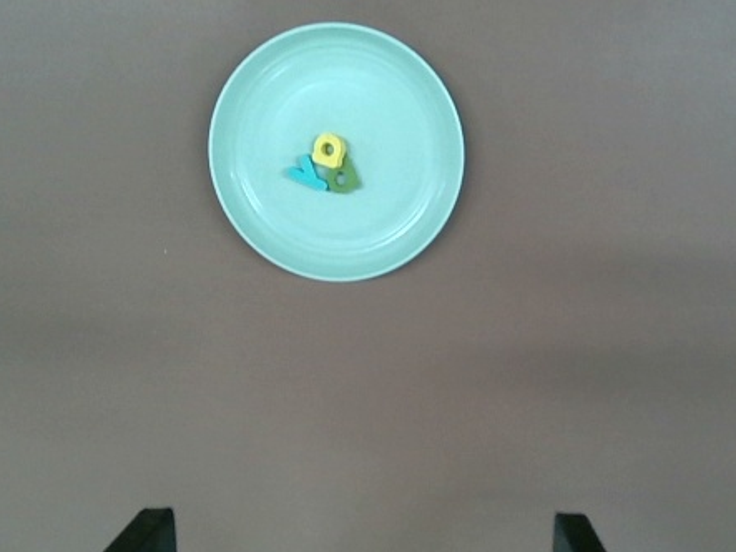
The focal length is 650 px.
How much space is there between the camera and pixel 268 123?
1.705ft

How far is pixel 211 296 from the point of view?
0.569 metres

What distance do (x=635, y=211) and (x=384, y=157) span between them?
0.218m

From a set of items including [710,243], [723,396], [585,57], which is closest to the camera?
[585,57]

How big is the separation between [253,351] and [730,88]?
46.0cm

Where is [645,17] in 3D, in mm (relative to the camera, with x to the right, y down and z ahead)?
(217, -202, 492)

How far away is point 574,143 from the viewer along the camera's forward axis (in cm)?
52.1

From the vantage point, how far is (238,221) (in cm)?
52.5

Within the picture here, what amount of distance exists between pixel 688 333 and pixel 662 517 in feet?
0.658

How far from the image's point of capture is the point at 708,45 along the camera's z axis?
49.6 cm

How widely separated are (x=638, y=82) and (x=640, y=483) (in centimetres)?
37.9

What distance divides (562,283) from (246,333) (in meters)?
0.282

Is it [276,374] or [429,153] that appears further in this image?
[276,374]

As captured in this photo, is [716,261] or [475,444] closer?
[716,261]

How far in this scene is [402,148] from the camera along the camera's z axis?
522 mm

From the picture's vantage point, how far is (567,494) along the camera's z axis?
61.7 centimetres

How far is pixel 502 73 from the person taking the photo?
508 millimetres

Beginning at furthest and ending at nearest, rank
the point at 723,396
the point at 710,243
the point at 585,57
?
the point at 723,396
the point at 710,243
the point at 585,57

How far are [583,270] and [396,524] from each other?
0.310 meters

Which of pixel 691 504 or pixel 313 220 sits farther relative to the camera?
pixel 691 504

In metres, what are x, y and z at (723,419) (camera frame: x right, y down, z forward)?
(0.341, 0.138, 0.588)

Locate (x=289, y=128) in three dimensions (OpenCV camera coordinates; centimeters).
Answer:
(-6.1, -11.7, 52.2)

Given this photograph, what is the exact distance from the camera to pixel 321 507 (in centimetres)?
62.9
